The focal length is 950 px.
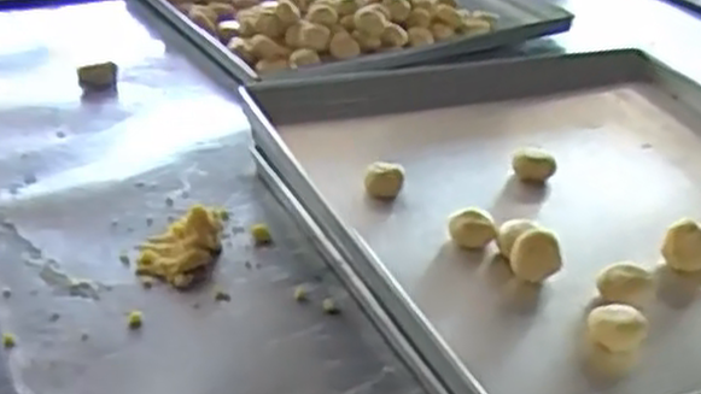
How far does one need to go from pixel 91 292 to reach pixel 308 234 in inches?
7.31

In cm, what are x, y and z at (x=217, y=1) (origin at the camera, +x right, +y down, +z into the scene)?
(-18.3, -26.9, 129.4)

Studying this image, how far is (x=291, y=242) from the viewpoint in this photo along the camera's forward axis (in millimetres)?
827

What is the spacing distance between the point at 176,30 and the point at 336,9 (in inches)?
9.56

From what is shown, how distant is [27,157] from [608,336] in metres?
0.59

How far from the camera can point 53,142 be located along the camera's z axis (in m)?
0.96

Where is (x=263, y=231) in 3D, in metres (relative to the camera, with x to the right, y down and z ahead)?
(-0.077, 0.030, 0.845)

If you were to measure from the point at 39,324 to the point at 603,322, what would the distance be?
1.357 feet

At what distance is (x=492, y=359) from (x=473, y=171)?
210mm

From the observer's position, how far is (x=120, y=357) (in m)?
0.71

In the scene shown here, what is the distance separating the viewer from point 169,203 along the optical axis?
0.88m

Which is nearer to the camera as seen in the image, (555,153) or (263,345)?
(263,345)

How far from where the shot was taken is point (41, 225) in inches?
32.93

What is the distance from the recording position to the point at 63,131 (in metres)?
0.97

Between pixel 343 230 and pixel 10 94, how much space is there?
56.2 centimetres

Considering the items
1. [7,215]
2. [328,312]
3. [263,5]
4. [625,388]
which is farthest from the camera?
[263,5]

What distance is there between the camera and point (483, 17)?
126.5 centimetres

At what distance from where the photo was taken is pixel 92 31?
4.370 ft

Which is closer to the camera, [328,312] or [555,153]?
[328,312]

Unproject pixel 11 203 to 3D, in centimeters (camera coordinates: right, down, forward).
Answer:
(-30.7, 0.5, 86.5)

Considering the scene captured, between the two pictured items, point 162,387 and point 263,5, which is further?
point 263,5

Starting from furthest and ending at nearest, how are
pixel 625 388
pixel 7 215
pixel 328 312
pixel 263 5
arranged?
pixel 263 5, pixel 7 215, pixel 328 312, pixel 625 388

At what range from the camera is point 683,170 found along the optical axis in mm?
889
